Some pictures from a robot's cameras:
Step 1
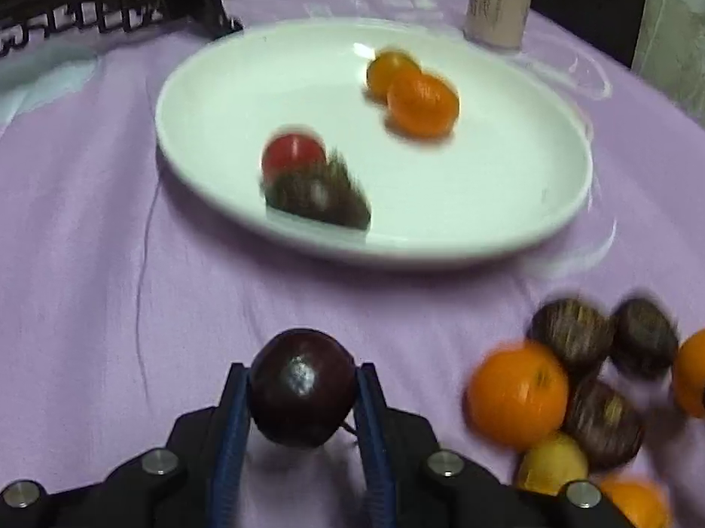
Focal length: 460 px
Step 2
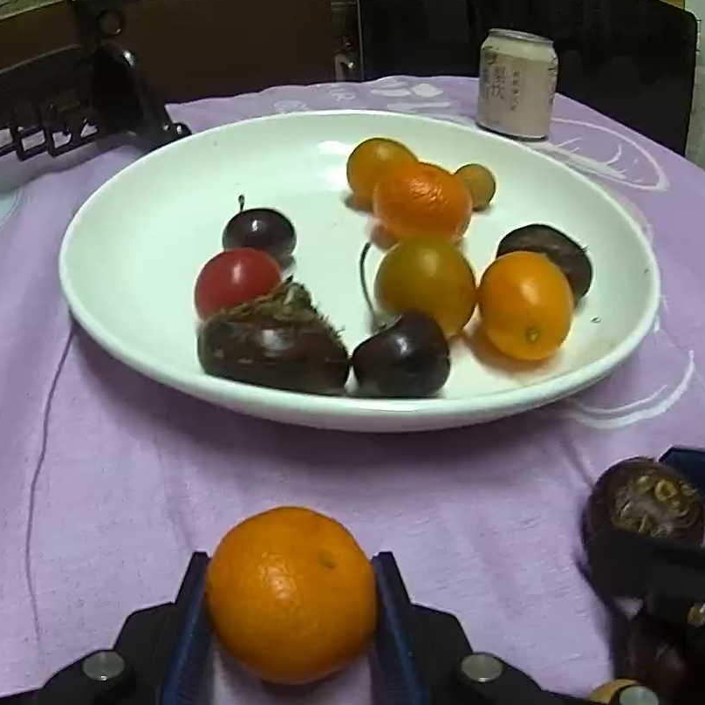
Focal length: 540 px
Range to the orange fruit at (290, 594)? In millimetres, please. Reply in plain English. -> Close to 98 millimetres.
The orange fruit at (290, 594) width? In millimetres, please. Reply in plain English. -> My estimate is 35 millimetres.
